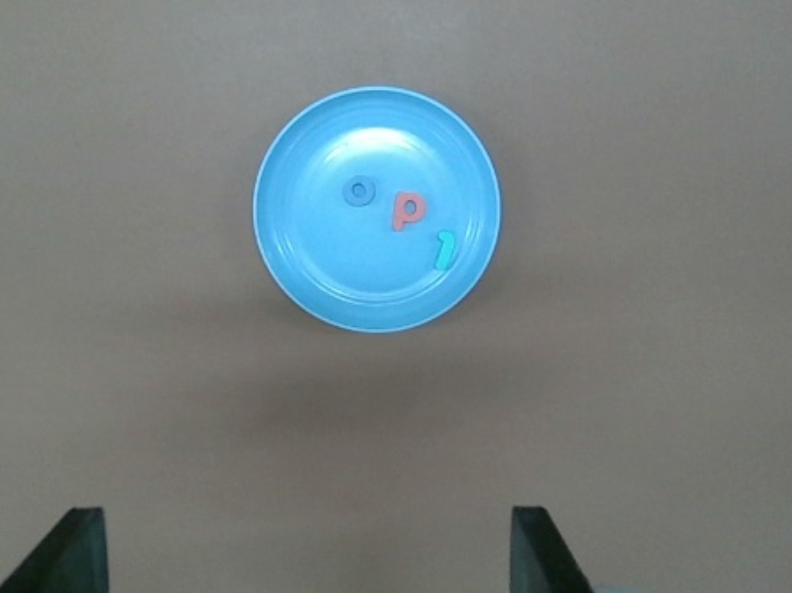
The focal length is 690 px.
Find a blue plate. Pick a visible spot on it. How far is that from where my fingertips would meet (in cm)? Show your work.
Where the fingertips would meet: pixel (311, 522), depth ≈ 16.4 cm
Blue plate: pixel (378, 184), depth ≈ 56.2 cm
Forward = object depth − fingertip depth = 56.2 − 16.4 = 39.8 cm
Right of the fingertips ≈ 3.0 cm
Down from the fingertips ≈ -12.6 cm
Total distance = √(forward² + right² + down²) = √(39.8² + 3.0² + (-12.6)²) = 41.9 cm
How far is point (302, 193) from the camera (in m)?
0.563
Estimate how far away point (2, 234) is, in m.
0.580
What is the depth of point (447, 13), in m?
0.545
